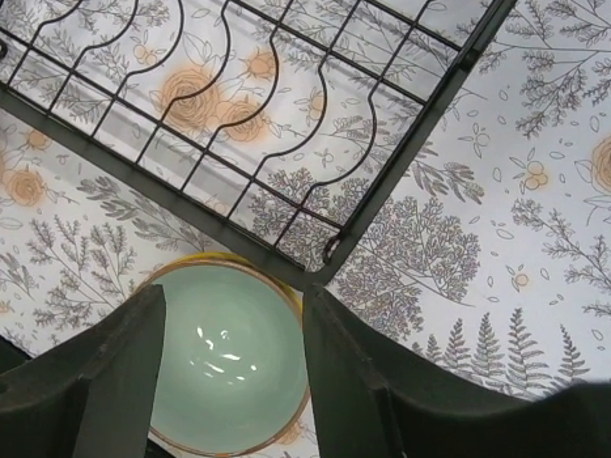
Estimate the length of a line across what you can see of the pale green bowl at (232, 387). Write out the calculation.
Real size ≈ 11.7 cm
Opposite edges: (228, 260), (230, 455)
Size in the image = √((230 - 228)² + (455 - 260)²) = 195 px
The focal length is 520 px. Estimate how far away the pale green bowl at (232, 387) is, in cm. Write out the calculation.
Depth = focal length × real size / size in the image = 520 × 11.7 / 195 = 31.2 cm
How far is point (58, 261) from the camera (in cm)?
38.8
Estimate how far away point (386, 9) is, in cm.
32.0
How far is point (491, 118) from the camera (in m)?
0.322
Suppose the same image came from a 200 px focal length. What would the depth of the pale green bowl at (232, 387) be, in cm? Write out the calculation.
Depth = focal length × real size / size in the image = 200 × 11.7 / 195 = 12.0 cm
